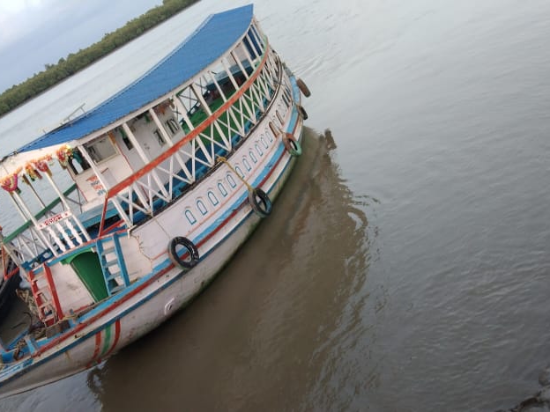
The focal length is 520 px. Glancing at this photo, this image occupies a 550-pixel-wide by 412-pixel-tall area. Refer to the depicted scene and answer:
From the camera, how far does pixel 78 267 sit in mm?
9834

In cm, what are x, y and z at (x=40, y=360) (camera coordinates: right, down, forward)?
(-407, 268, 869)

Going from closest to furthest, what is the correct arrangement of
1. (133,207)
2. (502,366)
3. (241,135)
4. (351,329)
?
1. (502,366)
2. (351,329)
3. (133,207)
4. (241,135)

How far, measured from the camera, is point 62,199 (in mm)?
10166

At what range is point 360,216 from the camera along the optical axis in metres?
12.3

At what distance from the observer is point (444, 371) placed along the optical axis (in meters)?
7.05

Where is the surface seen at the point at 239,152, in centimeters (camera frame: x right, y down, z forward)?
(-93, -138, 1332)

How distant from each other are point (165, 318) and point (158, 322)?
174mm

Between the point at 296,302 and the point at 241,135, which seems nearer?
the point at 296,302

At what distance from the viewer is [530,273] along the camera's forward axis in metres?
8.09

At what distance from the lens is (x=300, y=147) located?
16751mm

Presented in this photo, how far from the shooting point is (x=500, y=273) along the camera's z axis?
837 cm

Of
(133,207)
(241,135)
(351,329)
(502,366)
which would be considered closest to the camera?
(502,366)

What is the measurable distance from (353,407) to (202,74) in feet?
29.9

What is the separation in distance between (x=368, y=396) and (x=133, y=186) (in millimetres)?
6003

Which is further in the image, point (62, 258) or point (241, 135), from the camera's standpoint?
point (241, 135)

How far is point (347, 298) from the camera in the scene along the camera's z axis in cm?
960

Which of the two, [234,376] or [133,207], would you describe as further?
[133,207]

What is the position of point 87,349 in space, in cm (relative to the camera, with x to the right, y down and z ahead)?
(-339, 260, 914)

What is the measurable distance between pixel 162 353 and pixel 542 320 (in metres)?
6.61

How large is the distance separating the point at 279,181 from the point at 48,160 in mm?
6641

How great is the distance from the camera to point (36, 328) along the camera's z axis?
9.80m

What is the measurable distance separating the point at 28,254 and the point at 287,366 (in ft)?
21.4
